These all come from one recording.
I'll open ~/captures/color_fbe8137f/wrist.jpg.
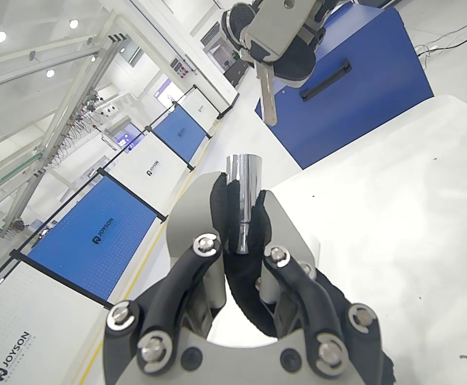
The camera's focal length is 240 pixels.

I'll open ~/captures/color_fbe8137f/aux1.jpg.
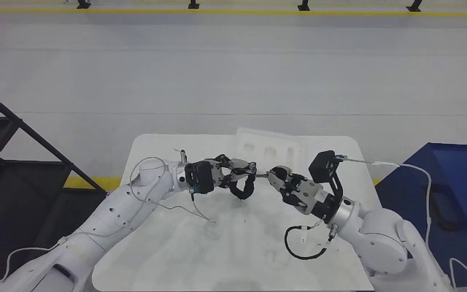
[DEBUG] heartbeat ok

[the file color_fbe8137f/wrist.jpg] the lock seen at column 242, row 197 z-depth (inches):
4.8
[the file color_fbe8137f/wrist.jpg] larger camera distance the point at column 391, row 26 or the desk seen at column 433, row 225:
point at column 391, row 26
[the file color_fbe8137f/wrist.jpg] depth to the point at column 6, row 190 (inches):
185.0
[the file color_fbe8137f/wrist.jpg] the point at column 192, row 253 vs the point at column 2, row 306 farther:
point at column 2, row 306
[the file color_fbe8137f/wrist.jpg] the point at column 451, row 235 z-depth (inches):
11.7
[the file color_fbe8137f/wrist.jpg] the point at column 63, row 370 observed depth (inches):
99.4
